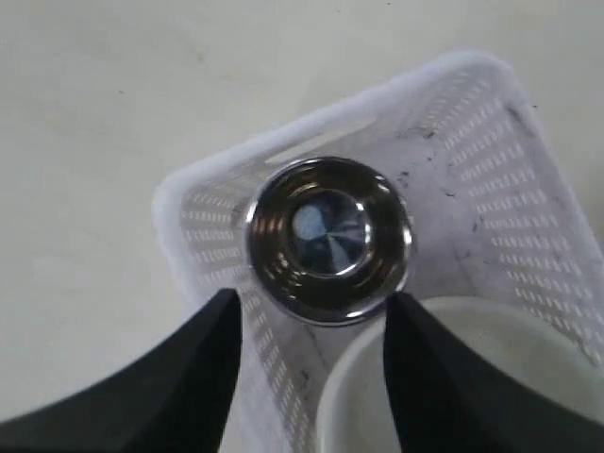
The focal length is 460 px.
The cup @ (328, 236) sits 19.9 centimetres from the camera.
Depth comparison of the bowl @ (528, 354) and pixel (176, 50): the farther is pixel (176, 50).
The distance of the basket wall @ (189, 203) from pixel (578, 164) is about 21.0 centimetres.
